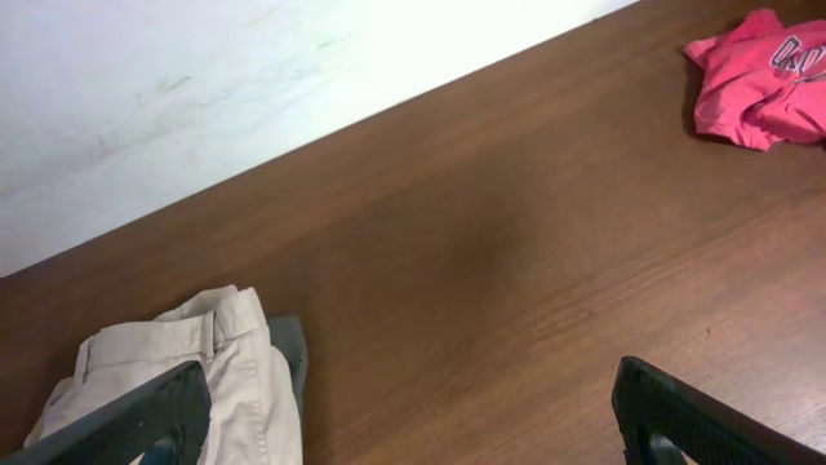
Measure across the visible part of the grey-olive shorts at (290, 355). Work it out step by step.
Real size ≈ 11.1 cm
Endpoints: (283, 316), (303, 415)
Apparent size = √((303 − 283)² + (415 − 316)²) = 101 px
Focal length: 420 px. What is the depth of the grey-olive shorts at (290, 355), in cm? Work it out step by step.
Distance = focal length × real size / apparent size = 420 × 11.1 / 101 = 46.2 cm
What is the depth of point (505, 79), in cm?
67.3
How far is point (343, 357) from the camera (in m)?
0.486
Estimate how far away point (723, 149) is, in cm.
57.3
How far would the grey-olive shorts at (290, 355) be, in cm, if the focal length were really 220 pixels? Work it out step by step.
Distance = focal length × real size / apparent size = 220 × 11.1 / 101 = 24.2 cm
